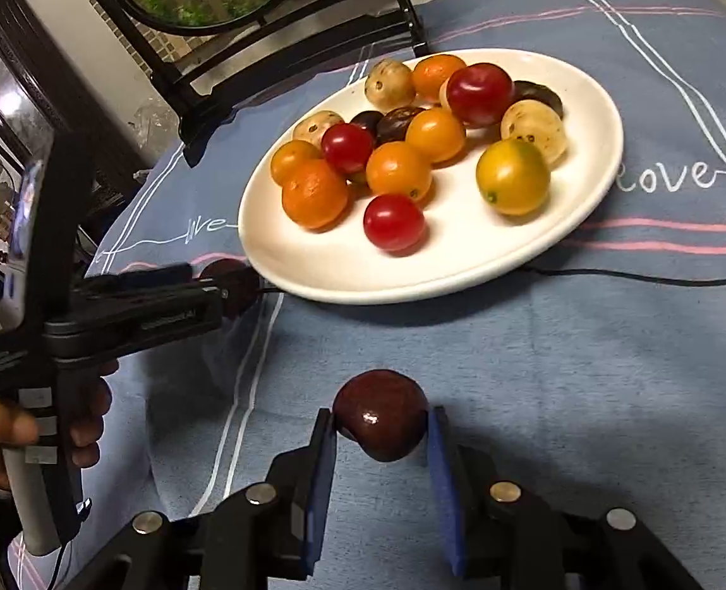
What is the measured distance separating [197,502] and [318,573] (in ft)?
0.283

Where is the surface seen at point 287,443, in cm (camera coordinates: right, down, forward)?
(-3.9, 7.4, 18.3)

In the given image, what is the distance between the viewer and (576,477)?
0.117m

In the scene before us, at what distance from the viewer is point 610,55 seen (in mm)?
233

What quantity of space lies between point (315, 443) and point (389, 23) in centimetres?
46.5

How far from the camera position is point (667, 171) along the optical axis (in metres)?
0.162

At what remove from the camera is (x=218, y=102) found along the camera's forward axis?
49.0cm

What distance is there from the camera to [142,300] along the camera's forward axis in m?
0.146

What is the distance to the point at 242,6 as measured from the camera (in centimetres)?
36.8

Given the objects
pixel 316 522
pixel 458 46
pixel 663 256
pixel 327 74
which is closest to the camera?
pixel 316 522

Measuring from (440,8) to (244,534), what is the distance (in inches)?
24.32

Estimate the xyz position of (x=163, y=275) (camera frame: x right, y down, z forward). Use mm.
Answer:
(-133, -15, 235)

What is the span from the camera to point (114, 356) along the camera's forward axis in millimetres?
132

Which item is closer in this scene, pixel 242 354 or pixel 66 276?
pixel 66 276

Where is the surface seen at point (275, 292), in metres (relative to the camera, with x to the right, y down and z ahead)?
(-0.057, -0.002, 0.250)

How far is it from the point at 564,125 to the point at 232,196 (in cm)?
28.7

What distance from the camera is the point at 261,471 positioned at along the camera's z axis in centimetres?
17.9

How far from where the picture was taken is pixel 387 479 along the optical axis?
15.2 centimetres

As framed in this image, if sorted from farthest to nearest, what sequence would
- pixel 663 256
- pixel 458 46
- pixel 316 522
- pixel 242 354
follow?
1. pixel 458 46
2. pixel 242 354
3. pixel 663 256
4. pixel 316 522

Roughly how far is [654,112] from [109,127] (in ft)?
5.668

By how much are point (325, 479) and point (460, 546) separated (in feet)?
0.139

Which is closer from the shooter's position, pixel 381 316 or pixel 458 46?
pixel 381 316

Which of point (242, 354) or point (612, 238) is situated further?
point (242, 354)
